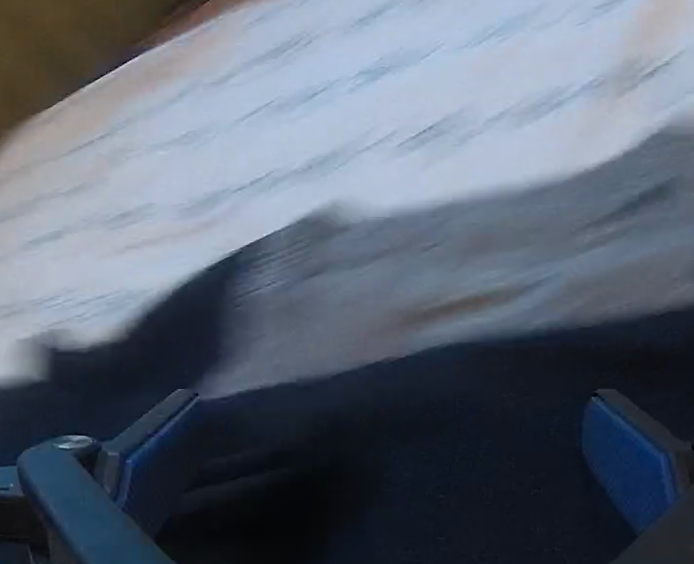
Who's closer to the camera, pixel <113, 552> or pixel <614, 223>?
=> Pixel <113, 552>
Who's closer to the camera, pixel <186, 314> or pixel <232, 397>?
=> Pixel <232, 397>
Who's closer to the camera, pixel <96, 339> or pixel <166, 115>?
=> Pixel <96, 339>
Tell me how far into the scene pixel <83, 59> sits, measured from the camera. [cm]
=> 93.2 centimetres
